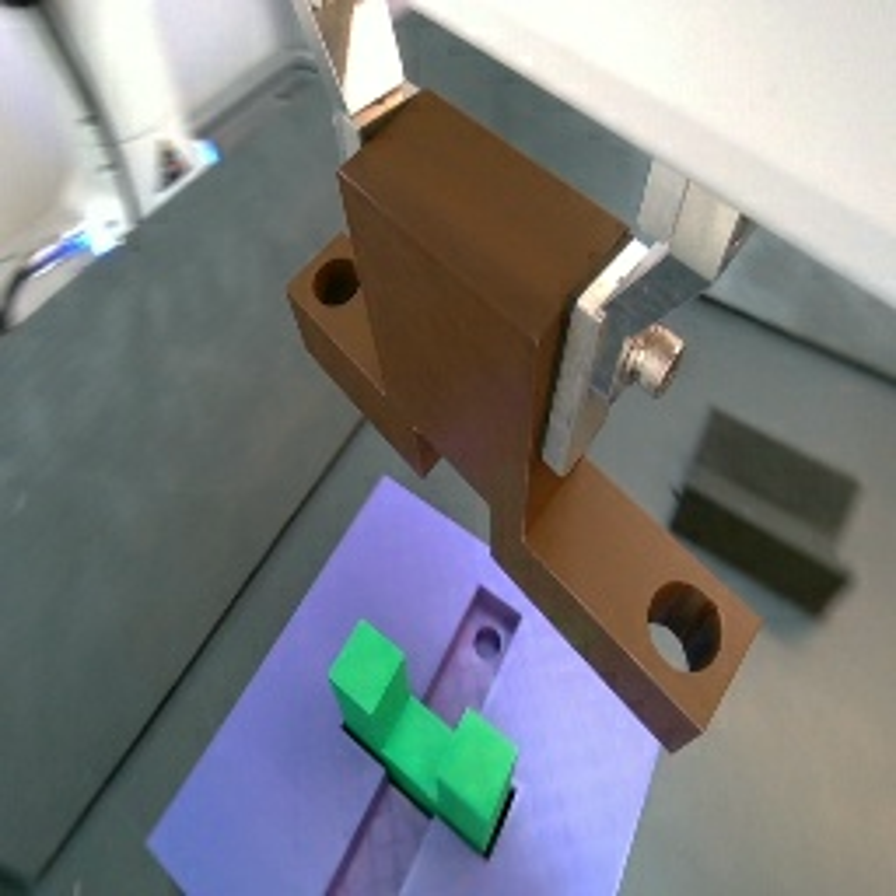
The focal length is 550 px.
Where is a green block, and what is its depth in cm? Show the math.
Position in the image: (477, 768)
Edges: (439, 767), (505, 791)
Size in pixels = √((505 − 439)² + (791 − 767)²) = 70 px
Real size ≈ 3.3 cm
Depth = focal length × real size ÷ size in pixels = 550 × 3.3 ÷ 70 = 25.9 cm
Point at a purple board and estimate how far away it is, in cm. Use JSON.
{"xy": [281, 799], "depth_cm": 31.6}
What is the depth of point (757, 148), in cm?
6.2
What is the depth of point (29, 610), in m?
0.350
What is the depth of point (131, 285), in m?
0.401
